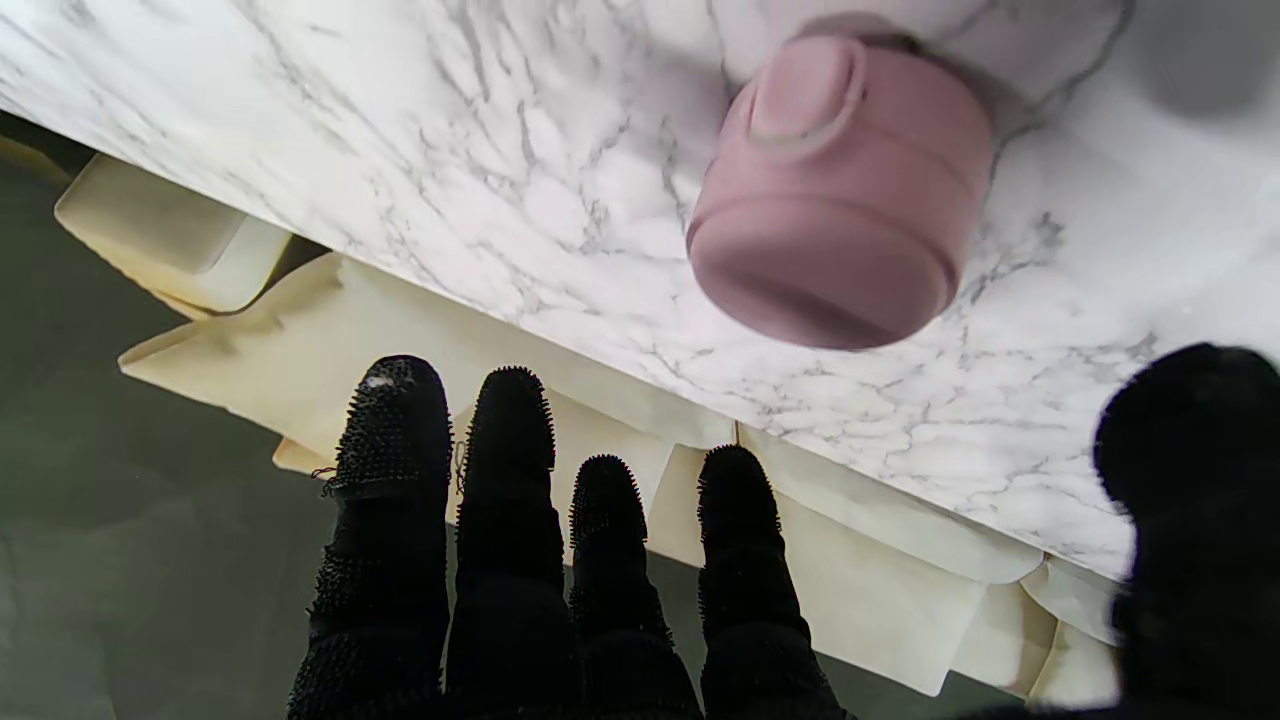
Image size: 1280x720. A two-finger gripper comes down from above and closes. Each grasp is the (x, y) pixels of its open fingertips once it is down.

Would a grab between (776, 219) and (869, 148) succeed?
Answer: No

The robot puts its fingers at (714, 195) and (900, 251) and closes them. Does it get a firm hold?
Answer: No

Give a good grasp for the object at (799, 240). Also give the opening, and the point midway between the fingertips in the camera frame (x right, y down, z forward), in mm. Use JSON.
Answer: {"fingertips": [[669, 166], [1027, 233]], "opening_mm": 83, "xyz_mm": [50, -41, 130]}

